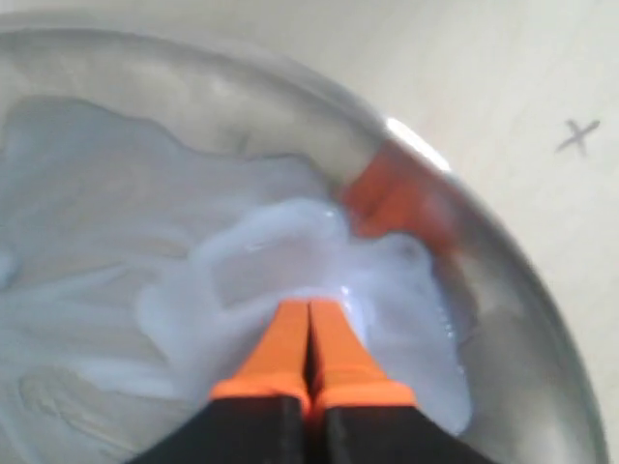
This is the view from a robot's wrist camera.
The z-distance from the camera to the steel plate @ (x=542, y=319) is 0.116m.
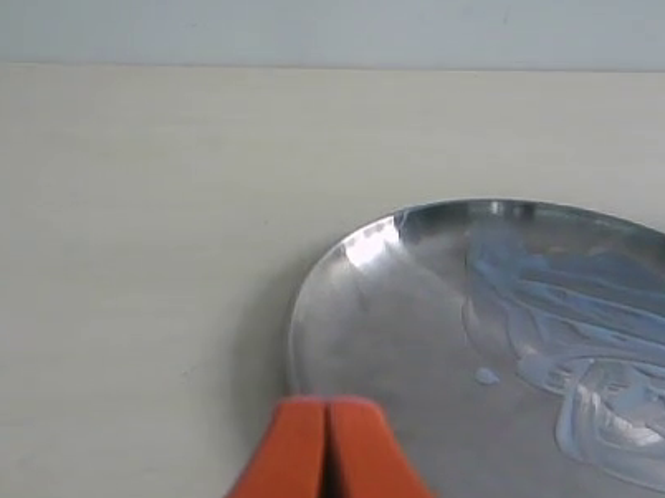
The z-distance from the camera to pixel (x=167, y=103) is 0.604m.
